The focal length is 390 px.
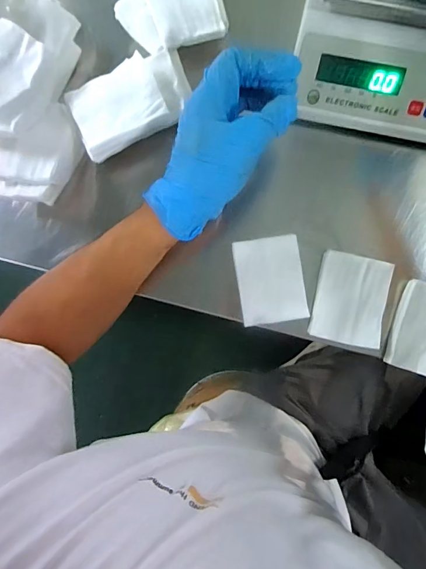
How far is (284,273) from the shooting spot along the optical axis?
0.405m

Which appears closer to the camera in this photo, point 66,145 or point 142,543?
point 142,543

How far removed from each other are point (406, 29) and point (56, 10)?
1.142ft

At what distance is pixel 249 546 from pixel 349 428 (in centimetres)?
46.1

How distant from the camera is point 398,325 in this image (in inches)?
15.77

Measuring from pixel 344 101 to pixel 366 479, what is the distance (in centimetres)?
56.4

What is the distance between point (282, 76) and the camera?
0.328 meters

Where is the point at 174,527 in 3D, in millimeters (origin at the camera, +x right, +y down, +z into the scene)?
(-23, 147, 233)

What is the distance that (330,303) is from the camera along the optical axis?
1.320ft

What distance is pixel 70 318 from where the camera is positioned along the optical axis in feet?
1.233

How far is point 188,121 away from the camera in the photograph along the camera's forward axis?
31.4 centimetres

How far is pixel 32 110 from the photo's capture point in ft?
1.240

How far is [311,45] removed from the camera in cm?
37.6

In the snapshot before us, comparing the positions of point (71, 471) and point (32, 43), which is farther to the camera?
point (32, 43)

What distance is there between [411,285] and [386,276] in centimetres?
2.8

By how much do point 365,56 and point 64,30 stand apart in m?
0.305

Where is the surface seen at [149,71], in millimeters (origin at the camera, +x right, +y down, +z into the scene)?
(-63, -212, 384)

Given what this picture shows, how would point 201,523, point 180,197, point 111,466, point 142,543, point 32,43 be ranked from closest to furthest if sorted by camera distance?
point 142,543, point 201,523, point 111,466, point 180,197, point 32,43

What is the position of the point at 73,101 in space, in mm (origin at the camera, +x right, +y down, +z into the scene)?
(-138, -181, 381)

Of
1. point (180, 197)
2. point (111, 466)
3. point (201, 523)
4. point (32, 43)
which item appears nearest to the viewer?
point (201, 523)

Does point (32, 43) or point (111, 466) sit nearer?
point (111, 466)

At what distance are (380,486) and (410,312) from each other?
38.6 cm

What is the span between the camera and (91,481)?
0.812 ft
